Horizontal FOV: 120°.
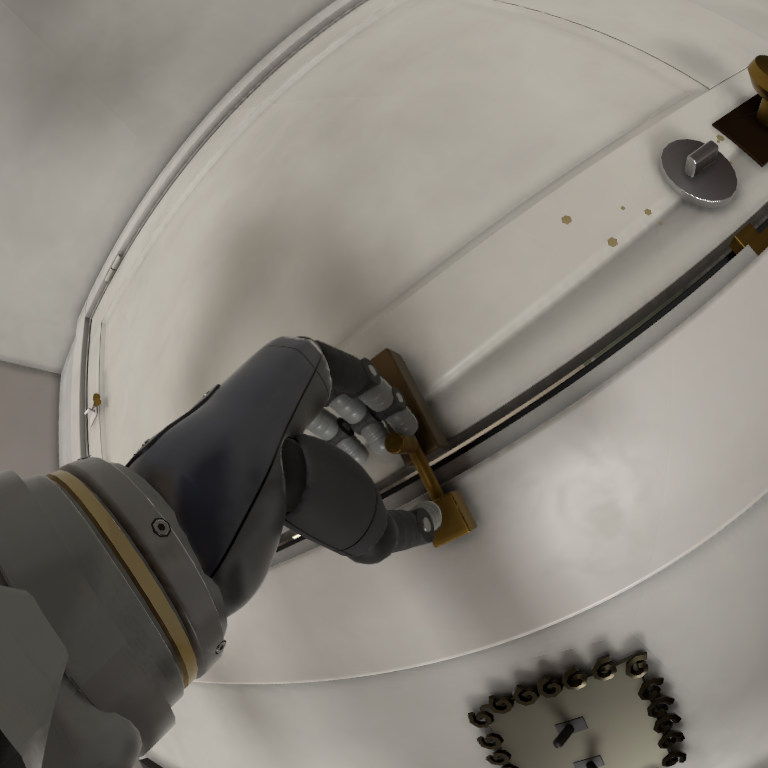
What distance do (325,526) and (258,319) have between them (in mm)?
319

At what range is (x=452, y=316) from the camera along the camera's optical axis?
24.7 cm

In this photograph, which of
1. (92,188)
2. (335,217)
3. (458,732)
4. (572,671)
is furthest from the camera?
(92,188)

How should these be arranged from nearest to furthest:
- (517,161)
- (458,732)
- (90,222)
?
(458,732) → (517,161) → (90,222)

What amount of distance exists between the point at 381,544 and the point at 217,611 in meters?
0.066

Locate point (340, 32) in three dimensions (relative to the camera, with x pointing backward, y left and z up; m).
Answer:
(-0.449, 0.080, 0.646)

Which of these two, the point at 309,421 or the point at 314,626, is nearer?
the point at 309,421

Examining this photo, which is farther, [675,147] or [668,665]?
[675,147]

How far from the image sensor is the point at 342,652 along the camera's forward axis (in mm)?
219

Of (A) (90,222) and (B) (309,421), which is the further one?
(A) (90,222)

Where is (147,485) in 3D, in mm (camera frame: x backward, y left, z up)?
(-64, 50, -21)

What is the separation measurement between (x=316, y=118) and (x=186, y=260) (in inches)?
11.88

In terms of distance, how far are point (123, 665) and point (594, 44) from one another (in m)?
0.515

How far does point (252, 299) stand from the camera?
15.28 inches

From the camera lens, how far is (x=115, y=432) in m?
0.571

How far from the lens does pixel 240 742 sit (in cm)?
27.8

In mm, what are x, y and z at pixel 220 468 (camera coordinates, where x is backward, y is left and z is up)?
(-74, 36, -19)

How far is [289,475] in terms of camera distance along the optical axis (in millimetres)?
93

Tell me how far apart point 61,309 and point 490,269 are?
1.240 meters

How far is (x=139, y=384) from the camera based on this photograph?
1.738ft

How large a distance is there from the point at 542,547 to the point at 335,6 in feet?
3.103

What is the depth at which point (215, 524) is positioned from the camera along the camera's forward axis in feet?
0.219

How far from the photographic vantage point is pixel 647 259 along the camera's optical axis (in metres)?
0.182
